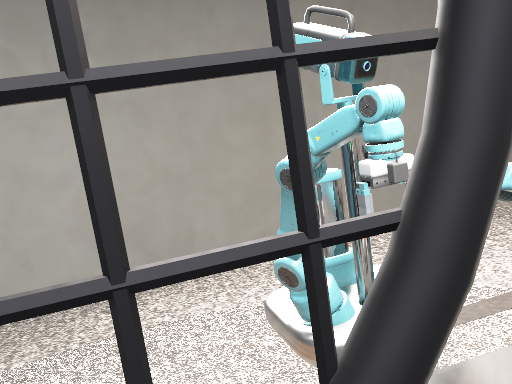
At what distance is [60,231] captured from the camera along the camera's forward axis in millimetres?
4937

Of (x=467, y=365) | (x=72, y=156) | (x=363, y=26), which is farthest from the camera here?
(x=363, y=26)

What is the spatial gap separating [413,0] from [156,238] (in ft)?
13.271

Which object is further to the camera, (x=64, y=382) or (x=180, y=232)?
(x=180, y=232)

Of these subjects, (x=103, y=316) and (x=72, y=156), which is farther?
(x=72, y=156)

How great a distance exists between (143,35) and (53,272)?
256.0 cm

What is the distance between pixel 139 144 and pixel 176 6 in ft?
4.782

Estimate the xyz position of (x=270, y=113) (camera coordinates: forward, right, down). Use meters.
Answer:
(5.433, 0.160, -0.869)

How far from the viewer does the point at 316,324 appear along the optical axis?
335mm

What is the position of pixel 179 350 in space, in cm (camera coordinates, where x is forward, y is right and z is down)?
(325.4, -50.7, 105.0)

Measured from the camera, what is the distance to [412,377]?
315mm

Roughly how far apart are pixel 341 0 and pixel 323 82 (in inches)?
184.82

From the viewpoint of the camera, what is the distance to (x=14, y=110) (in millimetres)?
4691

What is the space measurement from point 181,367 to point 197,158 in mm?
2659

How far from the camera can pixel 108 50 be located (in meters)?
4.872

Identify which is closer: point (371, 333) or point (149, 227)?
point (371, 333)

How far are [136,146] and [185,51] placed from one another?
110.8cm

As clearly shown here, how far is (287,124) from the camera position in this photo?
1.029 ft

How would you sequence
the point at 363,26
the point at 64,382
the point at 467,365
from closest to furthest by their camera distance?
the point at 467,365, the point at 64,382, the point at 363,26

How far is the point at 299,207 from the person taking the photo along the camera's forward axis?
322mm

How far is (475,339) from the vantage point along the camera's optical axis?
283.4 centimetres

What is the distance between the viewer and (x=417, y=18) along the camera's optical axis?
229.33 inches

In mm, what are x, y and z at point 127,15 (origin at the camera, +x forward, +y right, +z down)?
(4886, -1279, -1756)
